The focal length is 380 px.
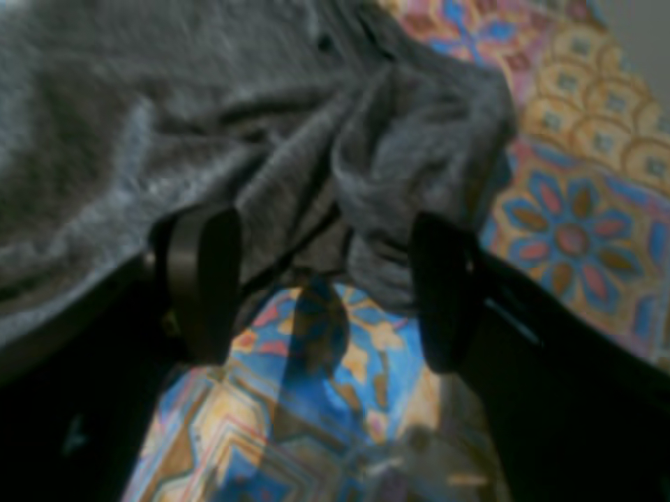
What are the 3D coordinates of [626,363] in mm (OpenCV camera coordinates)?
(44, 17, 59)

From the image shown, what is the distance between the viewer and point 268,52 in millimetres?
194

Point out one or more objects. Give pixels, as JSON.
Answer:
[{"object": "t-shirt", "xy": [82, 140]}]

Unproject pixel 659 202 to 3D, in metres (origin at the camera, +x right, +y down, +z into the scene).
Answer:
(0.169, -0.025, 0.206)

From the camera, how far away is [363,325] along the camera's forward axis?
0.599 ft

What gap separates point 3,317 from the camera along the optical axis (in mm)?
153

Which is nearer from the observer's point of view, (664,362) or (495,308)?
(495,308)

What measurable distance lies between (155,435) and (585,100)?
0.283 m

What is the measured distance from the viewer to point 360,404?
0.566ft

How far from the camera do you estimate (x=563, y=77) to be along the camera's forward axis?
22.6cm

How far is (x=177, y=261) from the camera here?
8.1 centimetres

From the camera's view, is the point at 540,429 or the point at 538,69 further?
the point at 538,69

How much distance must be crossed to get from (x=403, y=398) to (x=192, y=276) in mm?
127

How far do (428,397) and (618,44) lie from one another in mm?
236

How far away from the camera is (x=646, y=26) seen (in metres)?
0.239

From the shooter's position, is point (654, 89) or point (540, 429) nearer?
point (540, 429)

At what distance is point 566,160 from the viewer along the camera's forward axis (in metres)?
0.211

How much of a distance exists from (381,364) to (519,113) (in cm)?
15.9
